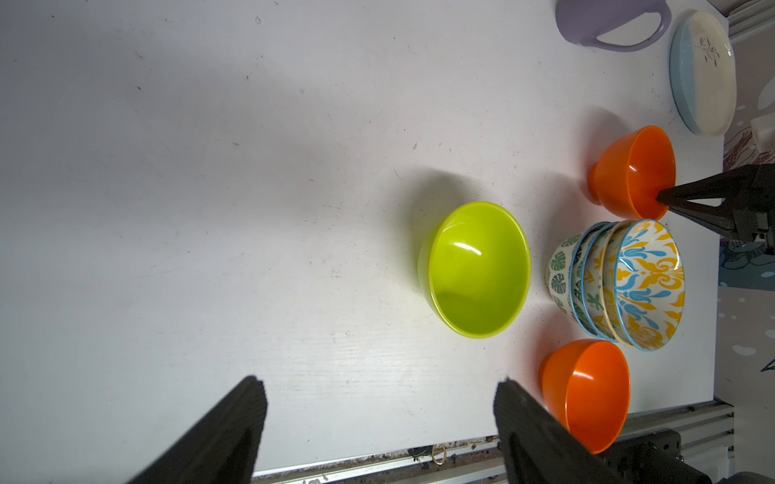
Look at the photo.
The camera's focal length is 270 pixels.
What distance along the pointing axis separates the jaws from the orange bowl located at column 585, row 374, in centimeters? 16.3cm more.
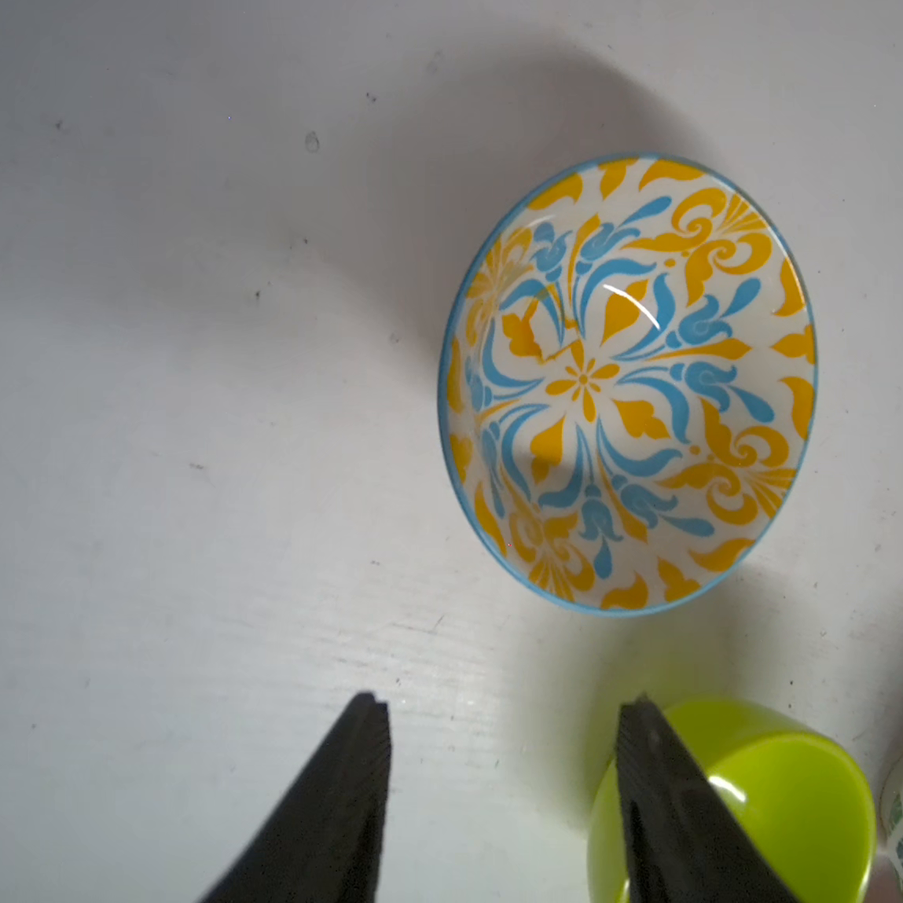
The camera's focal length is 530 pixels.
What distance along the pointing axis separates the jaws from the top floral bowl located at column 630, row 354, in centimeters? 12.8cm more.
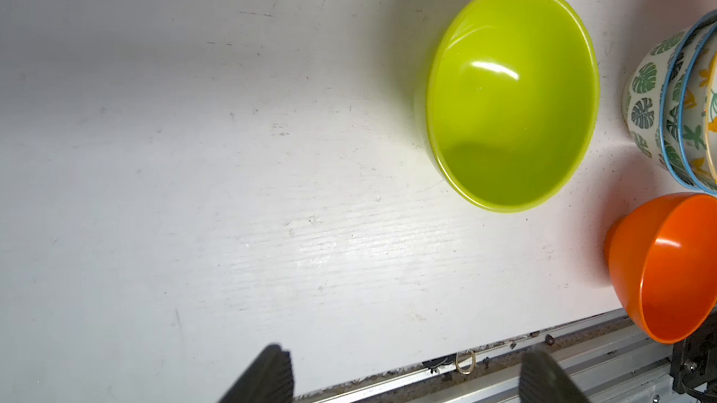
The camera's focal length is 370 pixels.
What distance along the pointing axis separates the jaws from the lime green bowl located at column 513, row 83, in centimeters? 16.7cm more.
